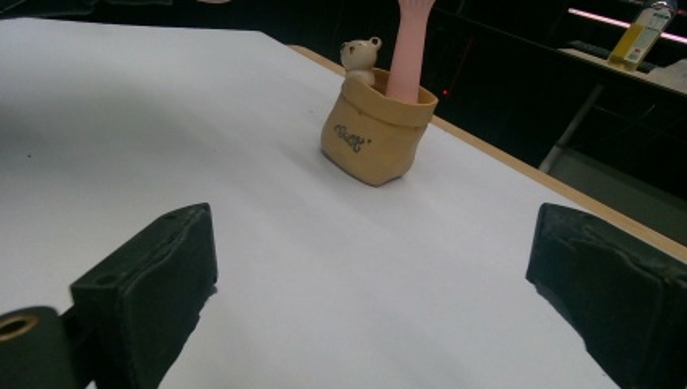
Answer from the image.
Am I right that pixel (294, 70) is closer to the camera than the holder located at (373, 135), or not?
no
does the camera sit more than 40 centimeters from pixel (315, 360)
no
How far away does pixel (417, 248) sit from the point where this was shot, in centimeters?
24.6 centimeters
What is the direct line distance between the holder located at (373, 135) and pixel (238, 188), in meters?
0.109 meters
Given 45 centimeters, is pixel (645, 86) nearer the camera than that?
no
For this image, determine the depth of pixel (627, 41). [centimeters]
104.3 centimeters
